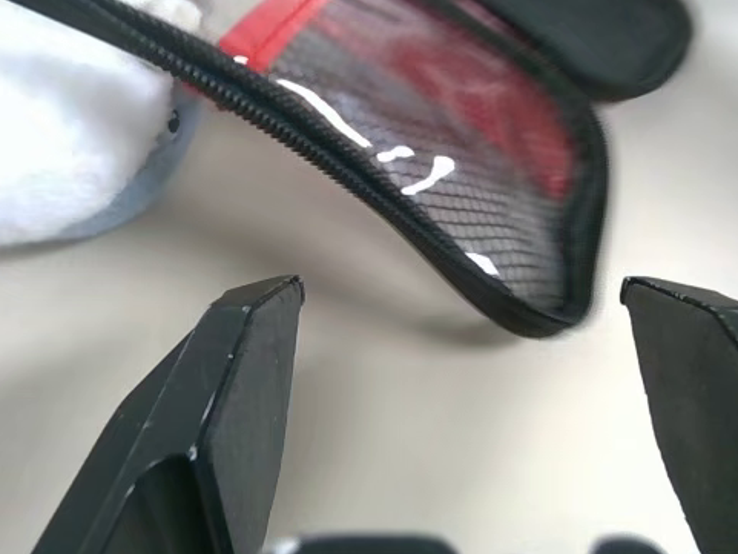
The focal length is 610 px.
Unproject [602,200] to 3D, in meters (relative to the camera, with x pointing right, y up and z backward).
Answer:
(0.071, 0.023, -0.179)

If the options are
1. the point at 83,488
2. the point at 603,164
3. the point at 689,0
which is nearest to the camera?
the point at 83,488

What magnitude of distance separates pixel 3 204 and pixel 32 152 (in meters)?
0.01

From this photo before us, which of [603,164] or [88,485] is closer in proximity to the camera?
[88,485]

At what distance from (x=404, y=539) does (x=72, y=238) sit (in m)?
0.12

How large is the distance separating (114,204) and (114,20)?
0.06 metres

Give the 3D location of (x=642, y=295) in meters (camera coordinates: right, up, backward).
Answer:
(0.045, -0.003, -0.098)

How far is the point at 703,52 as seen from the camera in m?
0.25

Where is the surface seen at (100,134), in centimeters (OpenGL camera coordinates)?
(-5.9, 3.2, -13.6)

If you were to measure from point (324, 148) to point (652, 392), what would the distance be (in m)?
0.07

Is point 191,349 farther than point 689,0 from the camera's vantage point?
No

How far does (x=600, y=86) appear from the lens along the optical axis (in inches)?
8.37

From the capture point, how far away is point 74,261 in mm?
142

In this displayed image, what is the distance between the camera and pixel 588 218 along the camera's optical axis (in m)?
0.17

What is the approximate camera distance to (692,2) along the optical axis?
0.854 ft

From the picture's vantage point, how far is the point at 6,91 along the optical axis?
12.6 centimetres

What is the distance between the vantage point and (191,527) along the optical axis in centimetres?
6.4

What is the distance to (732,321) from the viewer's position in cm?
7.2

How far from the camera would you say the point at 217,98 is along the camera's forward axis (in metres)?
0.11

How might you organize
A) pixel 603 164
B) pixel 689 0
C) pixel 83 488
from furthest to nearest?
pixel 689 0
pixel 603 164
pixel 83 488

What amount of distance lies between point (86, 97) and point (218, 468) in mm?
100
